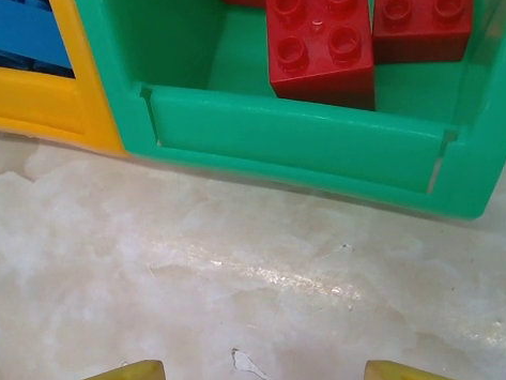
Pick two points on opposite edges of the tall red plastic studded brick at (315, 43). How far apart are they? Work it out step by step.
True size ≈ 3.1 cm
Edge pixels: (269, 45), (370, 41)
Size in pixels = sqrt((370 - 269)^2 + (45 - 41)^2) = 101 px
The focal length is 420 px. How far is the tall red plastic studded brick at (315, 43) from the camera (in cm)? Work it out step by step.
Distance = focal length * true size / size in pixels = 420 * 3.1 / 101 = 12.9 cm
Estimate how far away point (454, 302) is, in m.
0.144
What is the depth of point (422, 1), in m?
0.139
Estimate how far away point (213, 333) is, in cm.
16.8
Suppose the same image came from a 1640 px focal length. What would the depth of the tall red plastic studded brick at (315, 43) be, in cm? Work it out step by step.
Distance = focal length * true size / size in pixels = 1640 * 3.1 / 101 = 50.3 cm
